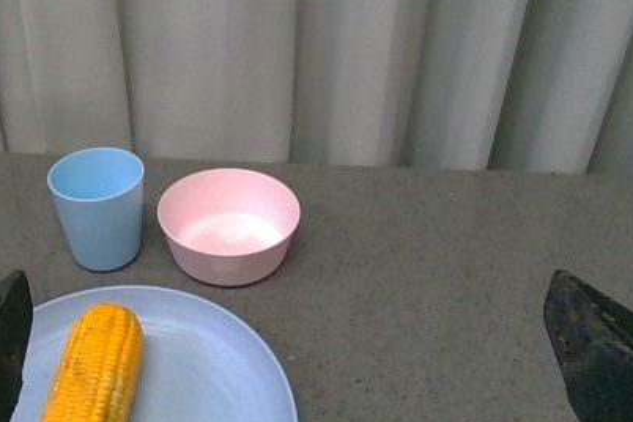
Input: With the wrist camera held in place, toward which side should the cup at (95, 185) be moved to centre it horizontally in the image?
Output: right
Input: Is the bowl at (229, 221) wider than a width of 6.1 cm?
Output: yes
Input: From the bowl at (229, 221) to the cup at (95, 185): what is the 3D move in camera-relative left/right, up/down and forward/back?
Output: left 11.8 cm, up 3.5 cm, back 3.0 cm
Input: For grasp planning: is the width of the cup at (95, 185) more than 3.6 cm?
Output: yes
